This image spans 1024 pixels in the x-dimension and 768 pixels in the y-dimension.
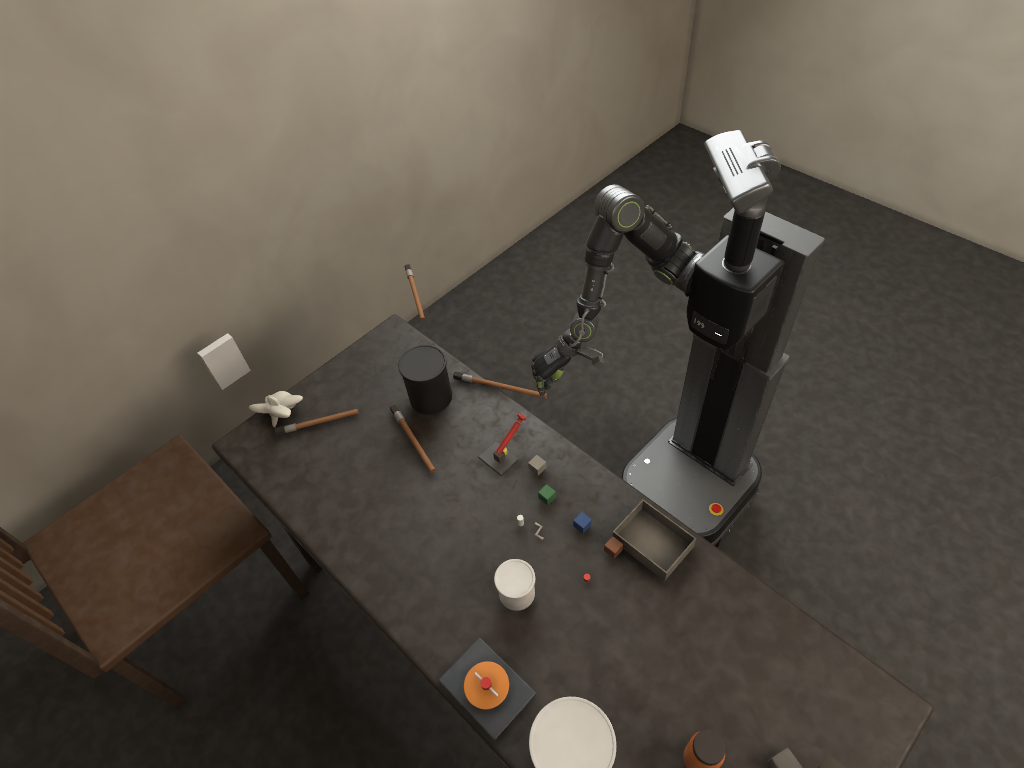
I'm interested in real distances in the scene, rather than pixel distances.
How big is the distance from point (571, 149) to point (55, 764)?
10.808 feet

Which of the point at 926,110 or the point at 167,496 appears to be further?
the point at 926,110

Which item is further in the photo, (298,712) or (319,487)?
(298,712)

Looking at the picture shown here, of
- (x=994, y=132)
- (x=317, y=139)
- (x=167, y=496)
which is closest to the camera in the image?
(x=167, y=496)

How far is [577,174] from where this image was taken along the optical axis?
375.7 centimetres

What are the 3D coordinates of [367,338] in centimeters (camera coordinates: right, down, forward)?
(-46.1, -14.5, 222.9)

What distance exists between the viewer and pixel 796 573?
2.459 meters

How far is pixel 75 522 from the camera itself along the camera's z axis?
86.98 inches

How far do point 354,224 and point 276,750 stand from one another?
189.2 centimetres

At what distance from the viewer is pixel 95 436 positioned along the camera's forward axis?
243.0 cm

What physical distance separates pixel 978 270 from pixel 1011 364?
59.0 centimetres

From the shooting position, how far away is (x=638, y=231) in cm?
162.6

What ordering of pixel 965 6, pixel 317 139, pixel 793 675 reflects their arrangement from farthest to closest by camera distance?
pixel 965 6, pixel 317 139, pixel 793 675

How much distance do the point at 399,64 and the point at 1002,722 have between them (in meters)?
2.939

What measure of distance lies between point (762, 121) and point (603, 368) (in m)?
1.867

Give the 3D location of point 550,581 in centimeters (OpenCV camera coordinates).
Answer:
(9.3, 47.7, 168.6)

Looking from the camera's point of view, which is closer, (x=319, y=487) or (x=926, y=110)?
(x=319, y=487)

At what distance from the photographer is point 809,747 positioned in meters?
1.429

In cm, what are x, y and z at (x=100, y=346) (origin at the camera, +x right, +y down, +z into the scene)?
(-133.8, -12.2, 226.9)

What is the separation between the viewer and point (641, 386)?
9.913 feet

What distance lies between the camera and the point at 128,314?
2.283 meters

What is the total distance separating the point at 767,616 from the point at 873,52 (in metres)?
2.872

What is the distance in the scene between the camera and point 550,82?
10.520ft
